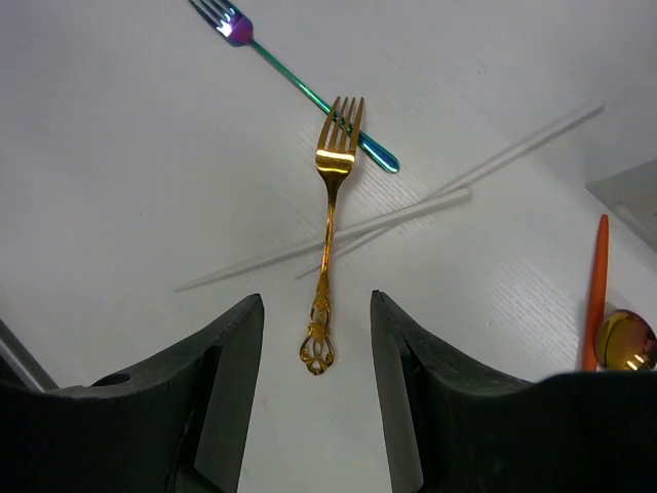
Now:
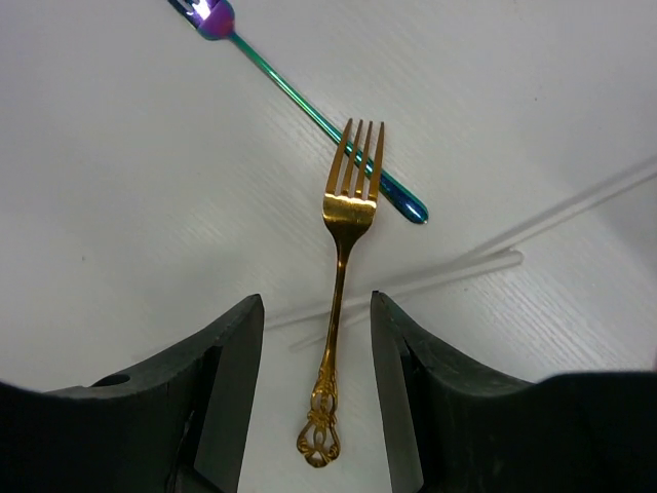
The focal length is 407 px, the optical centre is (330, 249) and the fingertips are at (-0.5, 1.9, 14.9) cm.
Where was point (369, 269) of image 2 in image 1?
[352, 208]
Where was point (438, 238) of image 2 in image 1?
[407, 182]
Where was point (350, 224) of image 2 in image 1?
[336, 173]
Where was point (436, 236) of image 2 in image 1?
[406, 180]
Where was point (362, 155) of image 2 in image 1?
[346, 121]
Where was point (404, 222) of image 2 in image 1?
[381, 171]
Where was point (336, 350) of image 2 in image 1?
[329, 273]
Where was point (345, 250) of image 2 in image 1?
[333, 194]
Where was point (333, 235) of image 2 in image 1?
[325, 183]
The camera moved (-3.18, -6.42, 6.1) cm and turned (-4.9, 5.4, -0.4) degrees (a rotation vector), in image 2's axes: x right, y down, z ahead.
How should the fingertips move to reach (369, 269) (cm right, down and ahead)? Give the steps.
Same point in image 1: (352, 208)
Lens distortion: small
With the camera's turn undone = (352, 208) rotated by (4.9, -5.4, 0.4) degrees = (314, 172)
Shift in y = 172 - 269 = -97 px
Pixels from centre = 172 - 249 = -77 px
Depth = (focal length * move down - pixels from centre * move ahead) / shift = (407 * (-6.42) - (-77) * 6.1) / (-97) = (-2612.94 - (-469.7)) / (-97) = -2143.24 / (-97) = 22.1 cm
Right of the camera = (x - centre x) * depth / focal length = (369 - 330) * 22.1 / 407 = 2.1 cm
Down from the camera = (y - centre y) * depth / focal length = (269 - 249) * 22.1 / 407 = 1.1 cm
Offset = (right, down, depth) - fingertips = (2.1, 1.1, 22.1) - (-0.5, 1.9, 14.9) = (2.6, -0.8, 7.2) cm
Between the fingers? no
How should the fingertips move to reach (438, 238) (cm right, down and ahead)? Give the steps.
Same point in image 1: (407, 182)
Lens distortion: small
With the camera's turn undone = (407, 182) rotated by (4.9, -5.4, 0.4) degrees = (369, 147)
Shift in y = 147 - 238 = -91 px
Pixels from centre = 147 - 249 = -102 px
Depth = (focal length * move down - pixels from centre * move ahead) / shift = (407 * (-6.42) - (-102) * 6.1) / (-91) = (-2612.94 - (-622.2)) / (-91) = -1990.74 / (-91) = 21.9 cm
Right of the camera = (x - centre x) * depth / focal length = (438 - 330) * 21.9 / 407 = 5.8 cm
Down from the camera = (y - centre y) * depth / focal length = (238 - 249) * 21.9 / 407 = -0.6 cm
Offset = (right, down, depth) - fingertips = (5.8, -0.6, 21.9) - (-0.5, 1.9, 14.9) = (6.3, -2.5, 7.0) cm
Between the fingers? no
